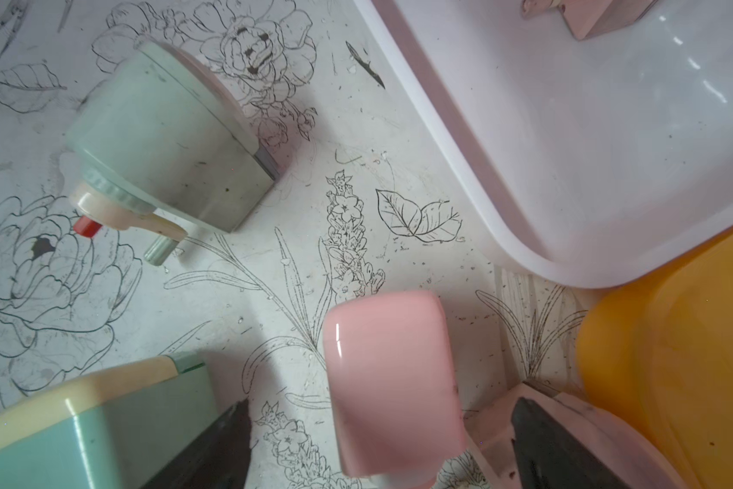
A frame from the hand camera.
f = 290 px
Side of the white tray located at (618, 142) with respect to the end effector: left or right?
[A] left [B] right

B

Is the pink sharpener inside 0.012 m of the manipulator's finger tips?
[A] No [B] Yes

A

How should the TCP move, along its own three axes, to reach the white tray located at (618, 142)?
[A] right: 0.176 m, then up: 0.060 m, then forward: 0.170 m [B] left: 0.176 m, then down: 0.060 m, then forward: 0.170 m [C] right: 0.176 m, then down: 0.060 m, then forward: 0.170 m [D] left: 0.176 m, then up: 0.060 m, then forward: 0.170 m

A

